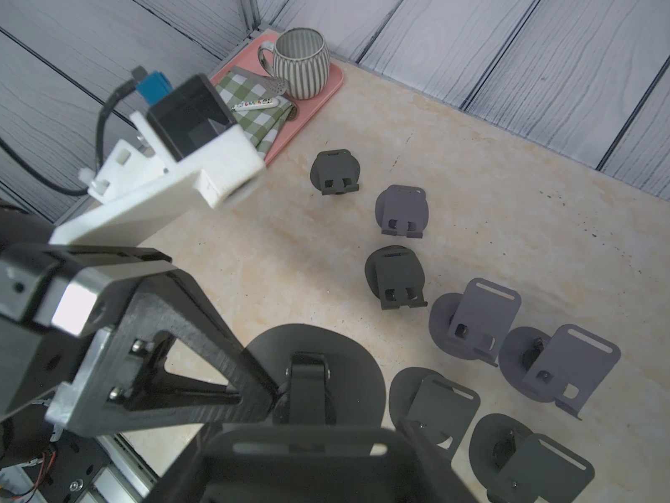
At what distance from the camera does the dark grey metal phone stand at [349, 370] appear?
14 cm
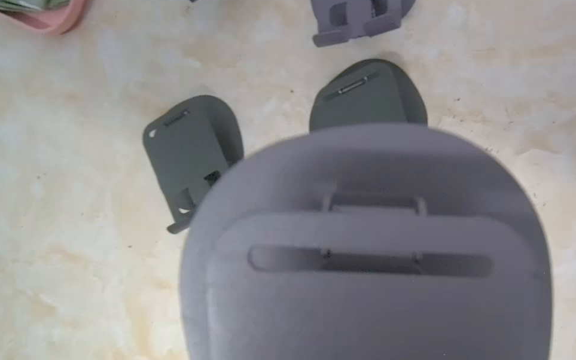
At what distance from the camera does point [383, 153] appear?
8 cm
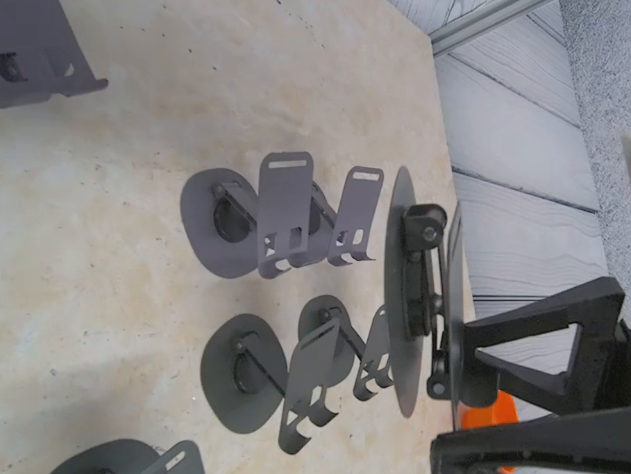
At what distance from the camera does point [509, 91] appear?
76 cm
